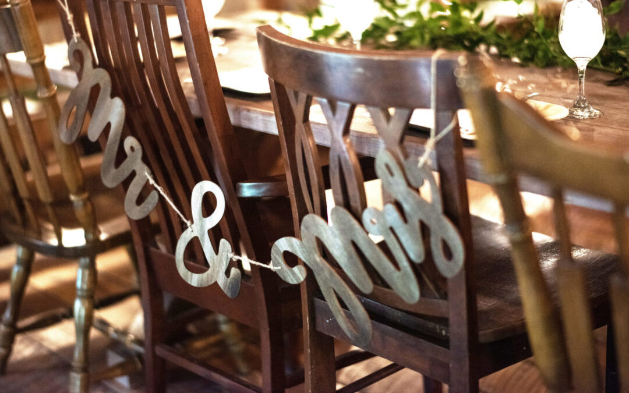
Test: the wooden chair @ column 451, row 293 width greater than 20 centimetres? yes
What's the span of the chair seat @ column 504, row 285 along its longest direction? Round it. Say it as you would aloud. fifty-four centimetres
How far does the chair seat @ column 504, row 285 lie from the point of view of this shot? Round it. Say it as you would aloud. two hundred forty centimetres
